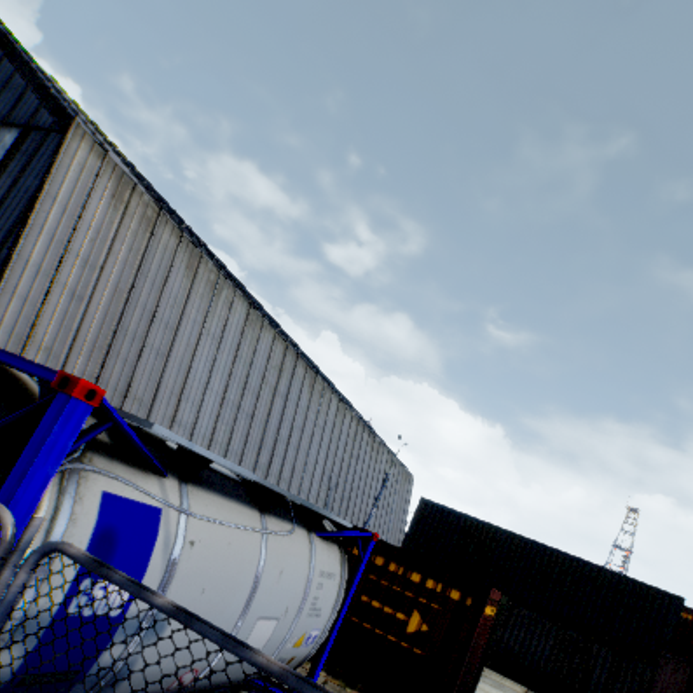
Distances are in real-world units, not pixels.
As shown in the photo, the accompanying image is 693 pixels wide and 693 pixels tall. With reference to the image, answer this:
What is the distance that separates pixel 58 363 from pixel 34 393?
16296mm

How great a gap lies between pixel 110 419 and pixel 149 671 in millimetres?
2797

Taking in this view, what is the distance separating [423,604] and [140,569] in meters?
7.85

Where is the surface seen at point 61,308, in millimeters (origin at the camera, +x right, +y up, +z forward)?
(-9212, 1059, 19269)

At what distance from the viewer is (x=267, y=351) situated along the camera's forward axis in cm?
3108

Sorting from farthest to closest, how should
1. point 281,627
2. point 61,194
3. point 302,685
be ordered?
point 61,194 → point 281,627 → point 302,685

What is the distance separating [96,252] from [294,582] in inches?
657

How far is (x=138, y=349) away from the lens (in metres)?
22.4

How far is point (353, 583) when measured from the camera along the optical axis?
9.08 m

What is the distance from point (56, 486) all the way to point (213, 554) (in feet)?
6.93

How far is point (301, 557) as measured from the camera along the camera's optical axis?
7.52 metres

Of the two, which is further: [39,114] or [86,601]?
[39,114]

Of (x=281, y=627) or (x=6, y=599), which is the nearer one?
(x=6, y=599)

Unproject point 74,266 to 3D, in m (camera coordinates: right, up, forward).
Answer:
(-8.96, 2.46, 19.75)

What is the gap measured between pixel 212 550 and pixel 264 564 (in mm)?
1161

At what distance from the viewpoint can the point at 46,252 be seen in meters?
18.8

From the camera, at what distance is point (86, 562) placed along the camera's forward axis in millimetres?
2763

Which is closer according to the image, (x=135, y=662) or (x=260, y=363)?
(x=135, y=662)

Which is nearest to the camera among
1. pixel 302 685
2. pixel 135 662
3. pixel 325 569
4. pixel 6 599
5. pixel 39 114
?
pixel 302 685

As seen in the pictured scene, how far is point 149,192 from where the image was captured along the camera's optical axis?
2415 cm

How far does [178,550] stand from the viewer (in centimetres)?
518

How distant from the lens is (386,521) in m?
51.3

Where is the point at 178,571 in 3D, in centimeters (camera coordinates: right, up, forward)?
(-158, -216, 518)
